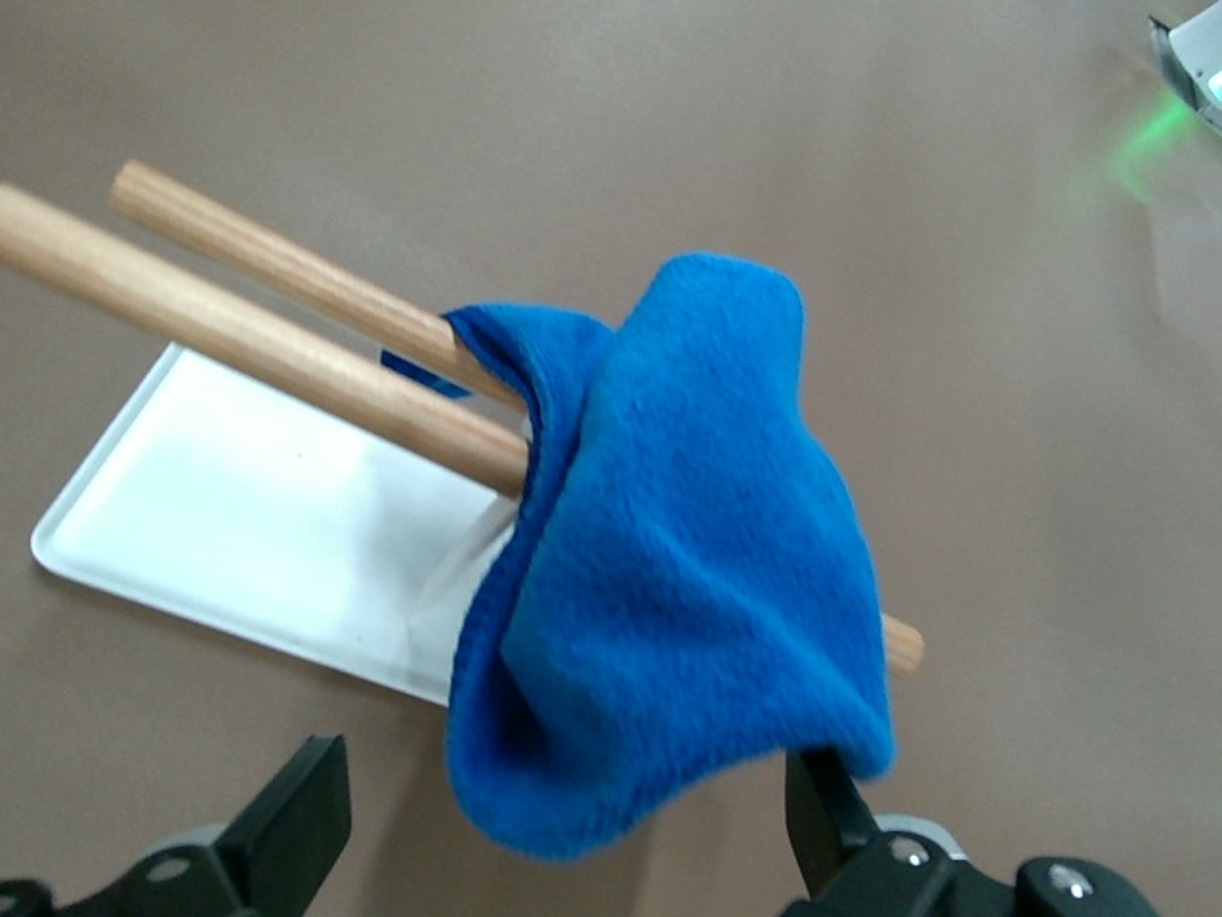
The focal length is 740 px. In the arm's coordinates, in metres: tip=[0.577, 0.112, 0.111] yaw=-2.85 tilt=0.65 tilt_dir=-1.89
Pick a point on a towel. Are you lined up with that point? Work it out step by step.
Towel: pixel (673, 625)
Going straight down, the gripper lands at: (570, 746)
Gap right in the image ≈ 0.000 m
Gap up in the image ≈ 0.017 m
Image right, in the arm's axes = (cos(yaw), sin(yaw)) = (cos(-2.85), sin(-2.85)) = (-0.958, -0.287)
Image up, in the arm's axes = (-sin(yaw), cos(yaw)) = (0.287, -0.958)
Move = gap right * image right + gap up * image up = 0.000 * (-0.958, -0.287) + 0.017 * (0.287, -0.958) = (0.005, -0.016) m
Target = tip + move = (0.577, 0.112) + (0.005, -0.016) = (0.582, 0.096) m
Distance to move = sqrt(0.005^2 + (-0.016)^2) = 0.017 m
Lined up (within 0.02 m)? 0.017 < 0.02, so yes
